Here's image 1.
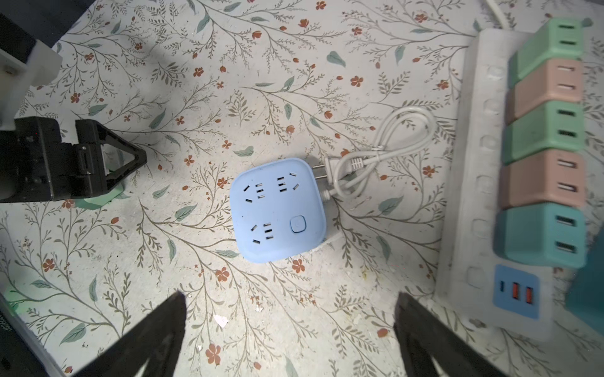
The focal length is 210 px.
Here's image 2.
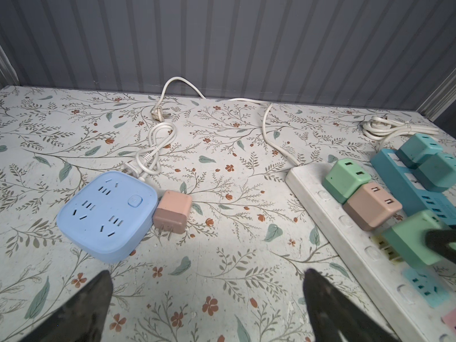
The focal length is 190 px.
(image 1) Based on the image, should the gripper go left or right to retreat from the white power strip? left
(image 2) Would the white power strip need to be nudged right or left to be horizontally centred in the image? left
